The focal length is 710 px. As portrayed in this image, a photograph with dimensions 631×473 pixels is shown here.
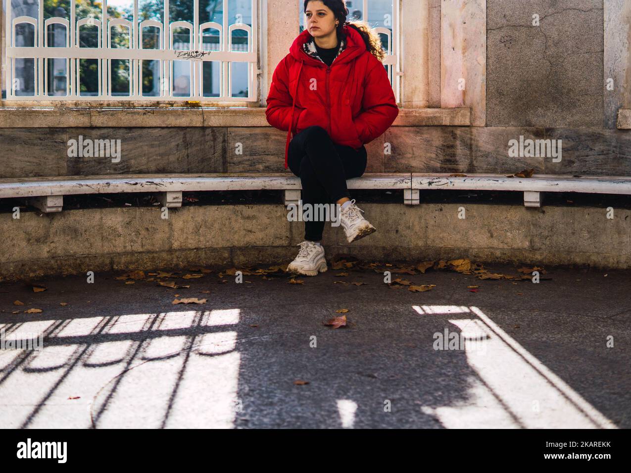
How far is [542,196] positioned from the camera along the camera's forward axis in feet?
17.7

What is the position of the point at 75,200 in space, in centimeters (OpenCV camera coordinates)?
(-179, -27, 532)

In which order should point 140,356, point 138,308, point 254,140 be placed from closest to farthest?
1. point 140,356
2. point 138,308
3. point 254,140

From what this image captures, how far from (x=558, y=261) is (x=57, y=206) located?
3.70m

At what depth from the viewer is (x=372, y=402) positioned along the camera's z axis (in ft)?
8.44

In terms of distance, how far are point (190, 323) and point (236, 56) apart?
123 inches

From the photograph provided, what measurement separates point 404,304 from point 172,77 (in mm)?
3314

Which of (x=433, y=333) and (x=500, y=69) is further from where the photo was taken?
(x=500, y=69)

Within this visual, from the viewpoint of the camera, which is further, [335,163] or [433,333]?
[335,163]

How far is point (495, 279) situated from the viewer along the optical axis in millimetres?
5015

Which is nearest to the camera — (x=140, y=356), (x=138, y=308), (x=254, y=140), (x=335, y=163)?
(x=140, y=356)

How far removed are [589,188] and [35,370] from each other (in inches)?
155

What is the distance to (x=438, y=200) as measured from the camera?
573 centimetres

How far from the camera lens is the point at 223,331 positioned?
3608 millimetres

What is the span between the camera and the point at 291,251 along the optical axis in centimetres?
563

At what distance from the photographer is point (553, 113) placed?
6071mm

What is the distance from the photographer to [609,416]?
8.04 feet

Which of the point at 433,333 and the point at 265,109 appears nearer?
the point at 433,333

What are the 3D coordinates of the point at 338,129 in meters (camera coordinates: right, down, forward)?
(0.17, -0.80, 5.32)

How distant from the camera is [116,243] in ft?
17.3

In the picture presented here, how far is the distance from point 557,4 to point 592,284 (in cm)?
256

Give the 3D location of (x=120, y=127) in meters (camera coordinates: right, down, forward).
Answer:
(-1.57, -0.87, 5.71)

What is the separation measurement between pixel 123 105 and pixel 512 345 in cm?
393
